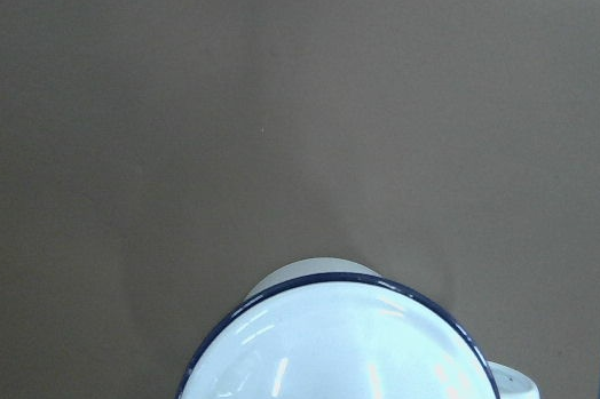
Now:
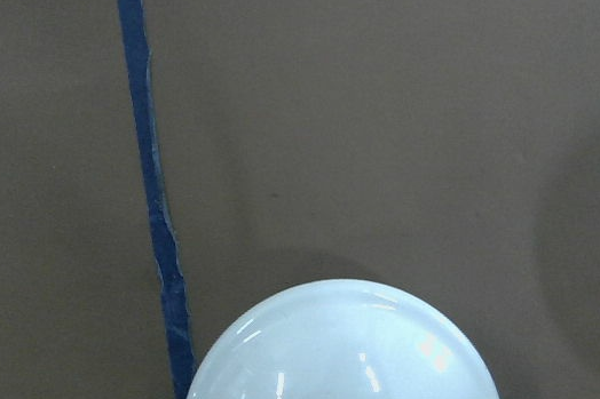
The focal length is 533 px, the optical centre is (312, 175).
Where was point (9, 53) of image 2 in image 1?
out of view
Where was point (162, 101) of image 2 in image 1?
out of view
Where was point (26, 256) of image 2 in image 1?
out of view
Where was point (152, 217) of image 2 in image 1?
out of view
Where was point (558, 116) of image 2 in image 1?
[167, 145]
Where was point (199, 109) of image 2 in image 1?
out of view
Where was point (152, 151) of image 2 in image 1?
out of view
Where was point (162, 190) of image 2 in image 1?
out of view
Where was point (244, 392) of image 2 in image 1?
out of view
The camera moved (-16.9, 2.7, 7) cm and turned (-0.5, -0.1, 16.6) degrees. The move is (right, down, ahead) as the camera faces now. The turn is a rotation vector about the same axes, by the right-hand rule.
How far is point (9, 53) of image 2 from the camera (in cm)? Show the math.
In image 1: out of view, so can't triangulate
Estimated depth ≈ 19.8 cm
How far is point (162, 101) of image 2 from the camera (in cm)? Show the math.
In image 1: out of view, so can't triangulate
Estimated depth ≈ 19.9 cm
